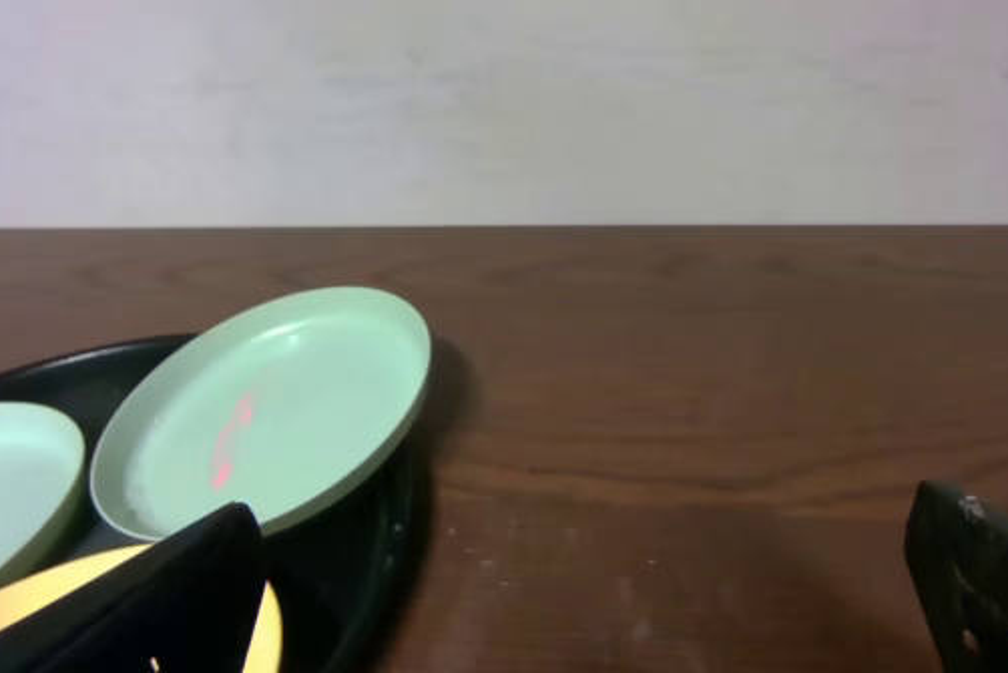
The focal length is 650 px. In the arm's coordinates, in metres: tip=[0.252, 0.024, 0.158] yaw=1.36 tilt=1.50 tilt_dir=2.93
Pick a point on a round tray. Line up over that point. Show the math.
Round tray: at (382, 523)
Spot straight below the gripper: below the image
Error right in the image ≈ -0.095 m
Error up in the image ≈ 0.152 m
Image right, in the arm's axes = (cos(yaw), sin(yaw)) = (cos(1.36), sin(1.36)) = (0.209, 0.978)
Image up, in the arm's axes = (-sin(yaw), cos(yaw)) = (-0.978, 0.209)
Move = error right × image right + error up × image up = -0.095 × (0.209, 0.978) + 0.152 × (-0.978, 0.209) = (-0.169, -0.061) m
Goal = tip + move = (0.252, 0.024) + (-0.169, -0.061) = (0.083, -0.037) m
Length of the move = √((-0.169)² + (-0.061)²) = 0.180 m
Already lined up (within 0.02 m)? 0.180 ≥ 0.02, so no
